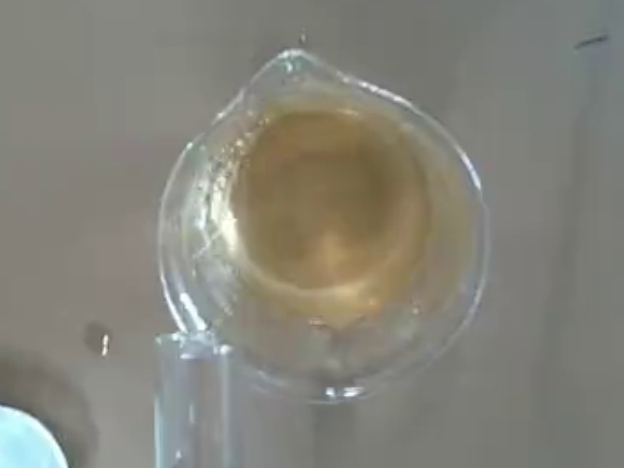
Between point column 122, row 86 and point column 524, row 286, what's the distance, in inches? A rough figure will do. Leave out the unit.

6

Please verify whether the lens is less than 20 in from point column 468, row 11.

Yes

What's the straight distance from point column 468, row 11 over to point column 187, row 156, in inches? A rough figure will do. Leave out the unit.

4

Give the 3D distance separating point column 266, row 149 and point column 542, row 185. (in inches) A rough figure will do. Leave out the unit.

4

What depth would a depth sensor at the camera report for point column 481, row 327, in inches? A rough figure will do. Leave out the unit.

11

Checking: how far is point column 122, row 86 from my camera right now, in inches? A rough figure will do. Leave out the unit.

10

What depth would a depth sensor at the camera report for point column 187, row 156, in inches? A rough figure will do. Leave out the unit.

10

